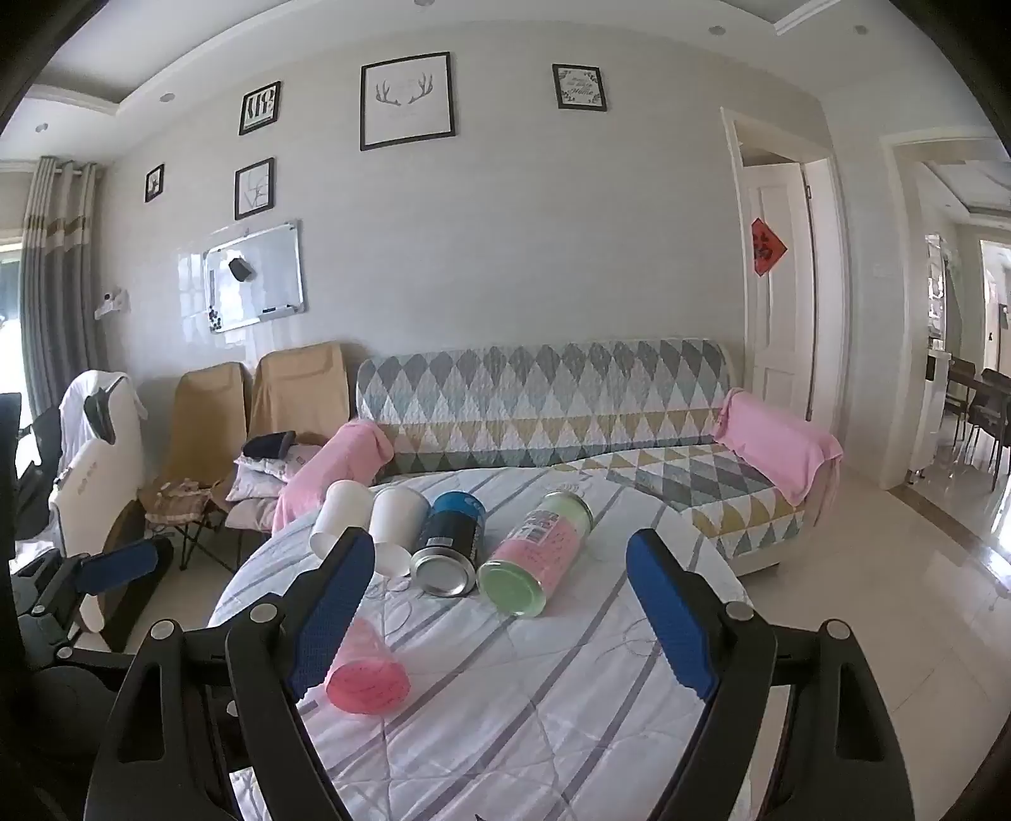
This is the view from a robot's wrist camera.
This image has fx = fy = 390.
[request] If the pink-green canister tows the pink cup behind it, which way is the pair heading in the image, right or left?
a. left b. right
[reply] b
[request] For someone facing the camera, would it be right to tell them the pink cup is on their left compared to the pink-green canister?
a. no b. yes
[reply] a
